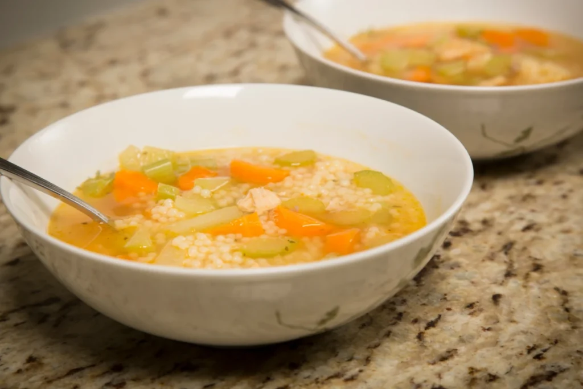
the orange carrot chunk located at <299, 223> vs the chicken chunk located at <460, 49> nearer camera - the orange carrot chunk
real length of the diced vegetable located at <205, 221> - 3 cm
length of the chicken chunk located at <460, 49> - 3 cm
